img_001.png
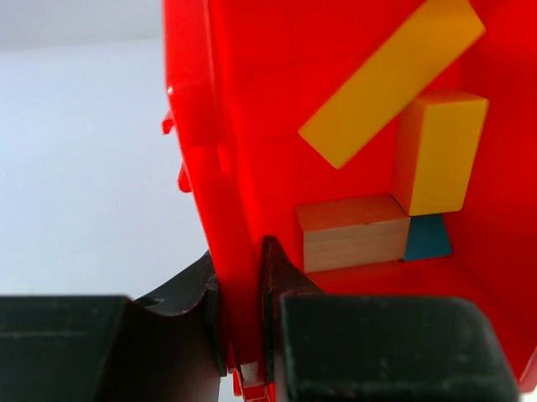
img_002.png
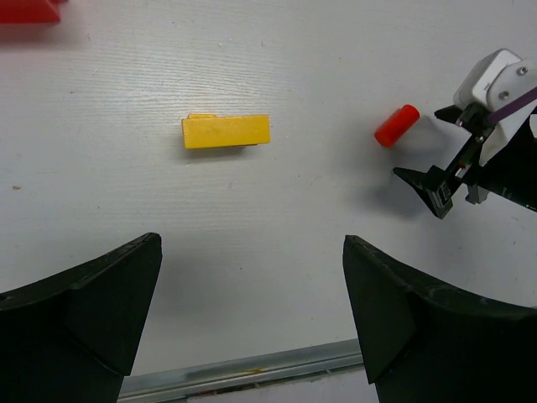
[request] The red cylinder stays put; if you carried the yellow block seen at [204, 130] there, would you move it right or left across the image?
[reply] right
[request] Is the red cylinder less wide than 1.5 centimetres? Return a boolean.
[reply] false
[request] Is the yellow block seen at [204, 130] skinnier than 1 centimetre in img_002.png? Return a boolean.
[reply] false
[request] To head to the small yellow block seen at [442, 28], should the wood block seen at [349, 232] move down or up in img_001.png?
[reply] up
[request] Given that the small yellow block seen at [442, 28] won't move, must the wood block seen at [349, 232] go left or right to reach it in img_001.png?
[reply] right
